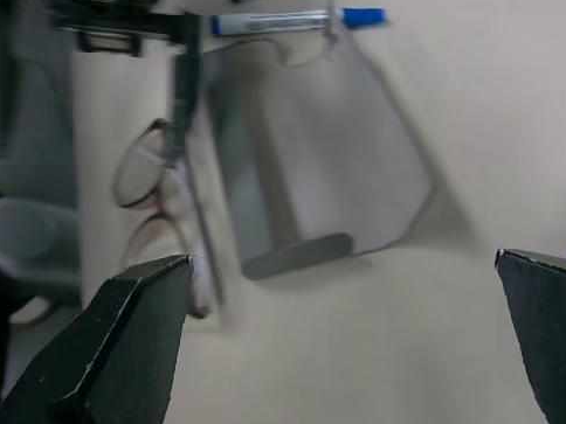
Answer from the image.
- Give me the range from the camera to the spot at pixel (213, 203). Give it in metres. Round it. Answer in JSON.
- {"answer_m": 0.25}
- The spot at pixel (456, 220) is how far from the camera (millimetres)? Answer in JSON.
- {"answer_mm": 238}
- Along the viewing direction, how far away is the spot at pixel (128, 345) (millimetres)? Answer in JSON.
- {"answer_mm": 69}
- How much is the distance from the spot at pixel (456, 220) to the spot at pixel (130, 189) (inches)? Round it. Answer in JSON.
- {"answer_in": 7}
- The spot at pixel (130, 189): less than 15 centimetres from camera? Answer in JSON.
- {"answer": false}
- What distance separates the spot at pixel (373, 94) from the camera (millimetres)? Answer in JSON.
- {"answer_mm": 280}
